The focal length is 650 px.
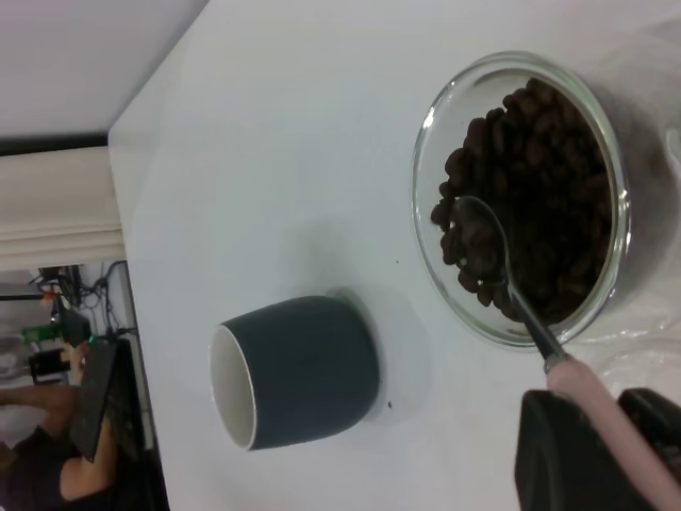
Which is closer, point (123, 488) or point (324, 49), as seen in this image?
point (324, 49)

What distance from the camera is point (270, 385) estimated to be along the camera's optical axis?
0.371m

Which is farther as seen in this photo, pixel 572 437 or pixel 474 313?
pixel 474 313

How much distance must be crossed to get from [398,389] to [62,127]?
692 millimetres

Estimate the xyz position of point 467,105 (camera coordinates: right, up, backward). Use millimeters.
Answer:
(44, 52, -216)

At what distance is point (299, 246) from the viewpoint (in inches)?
19.29

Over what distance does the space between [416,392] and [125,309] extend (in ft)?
3.688

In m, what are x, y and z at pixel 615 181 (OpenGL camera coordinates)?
(0.072, 0.021, -0.168)

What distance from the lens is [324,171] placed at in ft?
1.455

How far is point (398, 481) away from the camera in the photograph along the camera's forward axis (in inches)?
16.67

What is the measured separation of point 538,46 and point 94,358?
4.607 ft

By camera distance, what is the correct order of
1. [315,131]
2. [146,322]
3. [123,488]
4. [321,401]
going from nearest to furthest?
[321,401] → [315,131] → [146,322] → [123,488]

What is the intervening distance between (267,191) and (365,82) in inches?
6.38

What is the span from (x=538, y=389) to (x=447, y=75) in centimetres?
16.0

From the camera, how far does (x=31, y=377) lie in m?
2.410

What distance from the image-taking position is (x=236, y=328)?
0.387m

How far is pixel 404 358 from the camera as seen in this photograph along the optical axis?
395mm

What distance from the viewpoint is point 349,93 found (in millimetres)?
402

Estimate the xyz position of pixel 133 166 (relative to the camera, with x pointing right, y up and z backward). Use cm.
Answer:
(-26.6, 12.5, -85.9)

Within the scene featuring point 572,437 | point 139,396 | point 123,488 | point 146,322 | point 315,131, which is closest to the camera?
point 572,437

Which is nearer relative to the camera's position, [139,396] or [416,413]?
[416,413]

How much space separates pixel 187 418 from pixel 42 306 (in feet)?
5.926

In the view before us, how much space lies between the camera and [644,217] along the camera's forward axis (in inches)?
7.03
